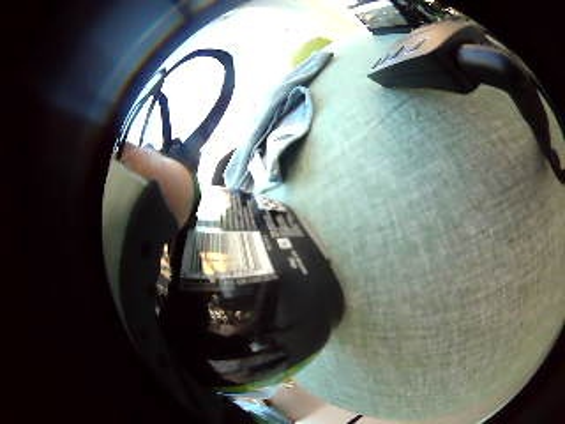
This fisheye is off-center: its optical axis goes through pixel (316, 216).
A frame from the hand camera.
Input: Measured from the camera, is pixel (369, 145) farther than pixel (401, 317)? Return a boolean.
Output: true
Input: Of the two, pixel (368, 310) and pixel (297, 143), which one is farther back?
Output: pixel (297, 143)
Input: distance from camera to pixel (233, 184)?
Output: 21.3 centimetres
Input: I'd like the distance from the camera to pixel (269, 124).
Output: 17.7 centimetres
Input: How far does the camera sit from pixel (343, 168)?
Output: 8.4 centimetres
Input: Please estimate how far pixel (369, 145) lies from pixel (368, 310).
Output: 9.2 centimetres
